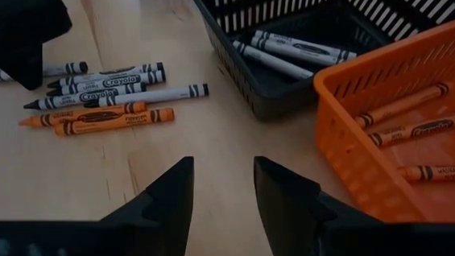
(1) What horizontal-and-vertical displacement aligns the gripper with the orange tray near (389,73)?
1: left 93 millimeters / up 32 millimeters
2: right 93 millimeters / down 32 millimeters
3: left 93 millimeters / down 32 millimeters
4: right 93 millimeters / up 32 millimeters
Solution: 4: right 93 millimeters / up 32 millimeters
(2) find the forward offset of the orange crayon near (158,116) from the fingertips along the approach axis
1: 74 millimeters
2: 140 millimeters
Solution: 1: 74 millimeters
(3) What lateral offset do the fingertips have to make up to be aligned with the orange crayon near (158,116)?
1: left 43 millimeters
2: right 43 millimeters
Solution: 1: left 43 millimeters
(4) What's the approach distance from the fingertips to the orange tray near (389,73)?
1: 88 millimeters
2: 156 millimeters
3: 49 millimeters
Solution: 3: 49 millimeters
